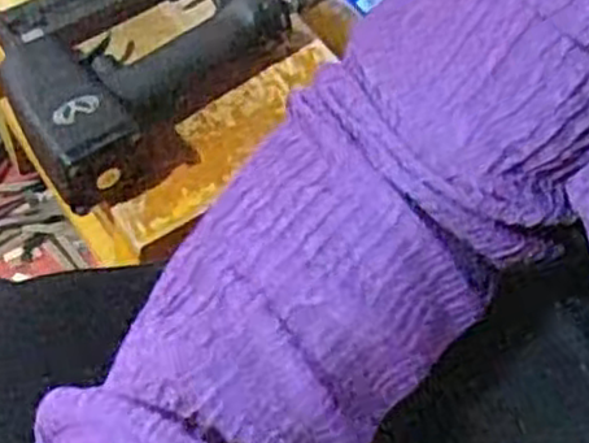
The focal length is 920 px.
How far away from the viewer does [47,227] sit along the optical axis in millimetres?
864

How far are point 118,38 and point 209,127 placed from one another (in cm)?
9.8

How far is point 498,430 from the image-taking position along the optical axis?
1.328ft

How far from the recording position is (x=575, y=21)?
251 millimetres

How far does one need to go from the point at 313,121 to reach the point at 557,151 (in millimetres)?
81

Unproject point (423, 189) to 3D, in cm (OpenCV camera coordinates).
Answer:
(4.2, -1.1, 31.5)

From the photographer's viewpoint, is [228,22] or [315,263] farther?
[228,22]

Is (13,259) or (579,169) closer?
(579,169)

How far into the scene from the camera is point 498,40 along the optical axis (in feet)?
0.894

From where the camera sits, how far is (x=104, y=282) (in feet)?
1.266

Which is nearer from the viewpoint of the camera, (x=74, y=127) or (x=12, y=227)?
(x=74, y=127)

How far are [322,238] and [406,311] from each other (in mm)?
39

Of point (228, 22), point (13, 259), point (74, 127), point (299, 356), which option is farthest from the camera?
point (13, 259)

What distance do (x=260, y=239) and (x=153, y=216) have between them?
28.8 centimetres

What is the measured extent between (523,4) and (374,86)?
0.068 m

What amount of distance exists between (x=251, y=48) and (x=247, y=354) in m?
0.378

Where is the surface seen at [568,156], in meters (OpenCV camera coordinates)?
(0.084, -0.020, 0.297)

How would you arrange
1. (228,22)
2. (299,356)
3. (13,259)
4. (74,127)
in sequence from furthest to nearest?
(13,259) → (228,22) → (74,127) → (299,356)

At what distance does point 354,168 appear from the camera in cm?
31.2

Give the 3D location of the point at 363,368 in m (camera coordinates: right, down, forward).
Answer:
(0.022, 0.047, 0.305)

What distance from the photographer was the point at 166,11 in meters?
0.650

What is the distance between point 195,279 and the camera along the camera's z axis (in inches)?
11.70

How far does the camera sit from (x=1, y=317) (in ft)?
1.221
